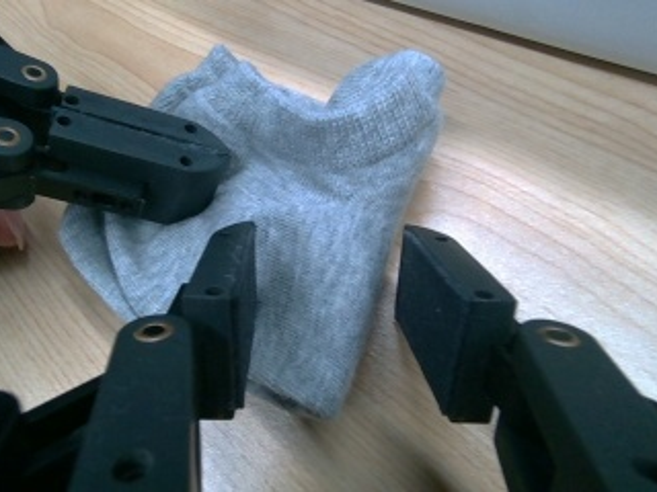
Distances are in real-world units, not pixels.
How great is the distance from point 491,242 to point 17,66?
0.12 meters

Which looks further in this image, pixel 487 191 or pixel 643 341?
pixel 487 191

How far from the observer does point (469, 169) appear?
13.0 cm

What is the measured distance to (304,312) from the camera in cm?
9.0

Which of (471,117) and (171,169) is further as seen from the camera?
(471,117)

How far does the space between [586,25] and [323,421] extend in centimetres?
13.0

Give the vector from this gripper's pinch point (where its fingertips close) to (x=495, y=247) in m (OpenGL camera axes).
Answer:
(0.043, 0.006, -0.004)

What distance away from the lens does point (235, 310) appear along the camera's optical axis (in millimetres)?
68

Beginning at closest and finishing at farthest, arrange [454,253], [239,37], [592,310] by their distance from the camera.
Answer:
[454,253] < [592,310] < [239,37]

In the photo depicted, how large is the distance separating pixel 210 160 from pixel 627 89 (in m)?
0.12

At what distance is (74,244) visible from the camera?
0.10 meters

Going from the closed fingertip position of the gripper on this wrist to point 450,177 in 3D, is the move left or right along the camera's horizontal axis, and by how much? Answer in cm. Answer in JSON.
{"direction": "right", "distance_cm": 3.5}

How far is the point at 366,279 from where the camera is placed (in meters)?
0.09

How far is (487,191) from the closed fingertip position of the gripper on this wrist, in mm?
50

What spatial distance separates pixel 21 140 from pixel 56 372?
2.51 inches

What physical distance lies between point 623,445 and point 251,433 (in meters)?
0.08

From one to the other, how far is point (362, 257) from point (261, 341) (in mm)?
27

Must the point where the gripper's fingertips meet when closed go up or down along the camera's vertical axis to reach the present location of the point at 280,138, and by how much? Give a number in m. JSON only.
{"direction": "up", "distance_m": 0.031}

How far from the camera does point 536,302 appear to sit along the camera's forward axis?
10.9 cm

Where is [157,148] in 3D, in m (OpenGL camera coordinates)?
(-0.036, 0.020, -0.091)

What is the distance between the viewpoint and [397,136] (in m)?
0.10

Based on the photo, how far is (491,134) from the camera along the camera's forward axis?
134 millimetres

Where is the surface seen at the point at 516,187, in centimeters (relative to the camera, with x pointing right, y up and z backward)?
(5.0, 1.6, -12.5)

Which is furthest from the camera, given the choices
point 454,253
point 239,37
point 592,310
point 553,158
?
point 239,37

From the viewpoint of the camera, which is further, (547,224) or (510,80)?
(510,80)

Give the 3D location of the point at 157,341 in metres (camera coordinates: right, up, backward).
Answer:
(-0.023, -0.013, -0.059)

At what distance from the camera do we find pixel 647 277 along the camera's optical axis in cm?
10.9
